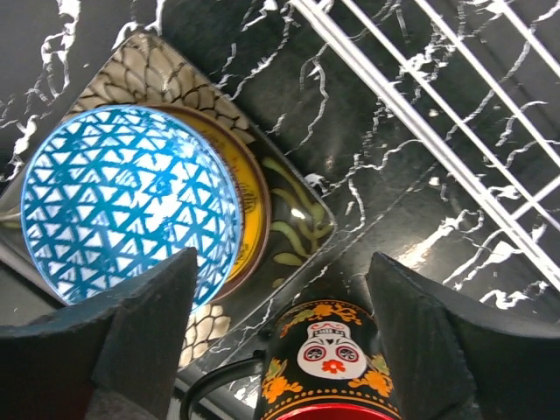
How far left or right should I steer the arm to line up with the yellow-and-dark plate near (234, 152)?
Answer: Left: 32 mm
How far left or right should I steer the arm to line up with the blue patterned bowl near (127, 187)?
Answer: Left: 75 mm
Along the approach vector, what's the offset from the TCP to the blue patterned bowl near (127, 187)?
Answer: 37 mm
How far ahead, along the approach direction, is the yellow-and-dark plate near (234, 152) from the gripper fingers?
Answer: 102 mm
